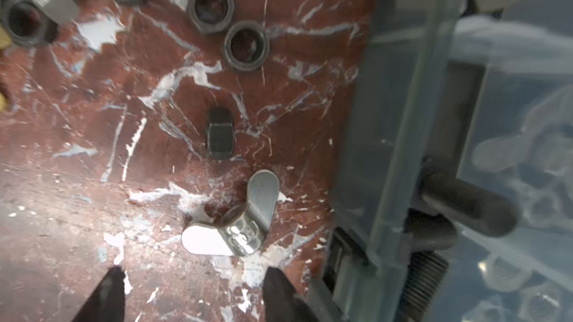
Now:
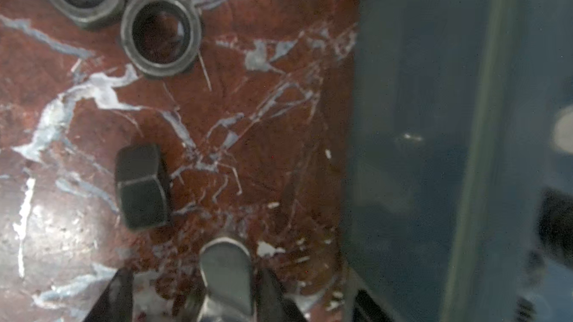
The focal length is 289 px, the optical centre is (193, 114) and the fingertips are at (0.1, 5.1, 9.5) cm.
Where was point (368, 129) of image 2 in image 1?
[358, 131]
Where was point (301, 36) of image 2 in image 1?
[325, 64]
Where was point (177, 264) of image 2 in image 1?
[221, 194]
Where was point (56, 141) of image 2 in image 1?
[165, 98]
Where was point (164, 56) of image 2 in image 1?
[242, 59]
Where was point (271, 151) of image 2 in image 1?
[295, 132]
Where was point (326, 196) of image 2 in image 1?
[325, 170]
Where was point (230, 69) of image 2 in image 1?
[278, 75]
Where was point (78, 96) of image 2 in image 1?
[184, 73]
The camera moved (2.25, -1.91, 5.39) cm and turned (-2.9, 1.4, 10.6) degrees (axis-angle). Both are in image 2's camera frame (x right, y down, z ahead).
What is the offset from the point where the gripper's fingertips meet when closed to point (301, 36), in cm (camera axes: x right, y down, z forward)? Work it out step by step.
Match in image 1: (325, 64)
Lens distortion: small
With the camera's turn undone = (325, 64) rotated by (2.9, -1.4, -10.6) degrees = (305, 27)
Parallax in y = 27 - 36 = -9 px, too small to triangulate
Depth ≈ 8.7 cm
Right of the camera = (x - centre x) × depth / focal length = (301 - 193) × 8.7 / 289 = 3.3 cm
Down from the camera = (y - centre y) × depth / focal length = (36 - 114) × 8.7 / 289 = -2.3 cm
From the fingertips = (right, down, depth) - fingertips = (3.3, -2.3, 8.7) - (0.1, 5.1, 9.5) = (3.2, -7.4, -0.8) cm
If I closed now, would that point be between the fingertips? no
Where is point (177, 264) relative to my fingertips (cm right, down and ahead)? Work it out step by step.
Match in image 1: (221, 194)
Lens distortion: small
With the camera's turn undone = (221, 194) rotated by (2.9, -1.4, -10.6) degrees = (226, 173)
Parallax in y = 173 - 264 = -91 px
Pixels from centre = 173 - 114 = 59 px
Depth = (focal length × move down - pixels from centre × move ahead) / parallax = (289 × (-1.91) - 59 × 5.39) / (-91) = (-551.99 - 318.01) / (-91) = -870 / (-91) = 9.6 cm
Right of the camera ≈ -0.5 cm
Down from the camera ≈ 4.6 cm
From the fingertips = (right, down, depth) - fingertips = (-0.5, 4.6, 9.6) - (0.1, 5.1, 9.5) = (-0.6, -0.5, 0.1) cm
If I closed now, would that point be between the fingertips? yes
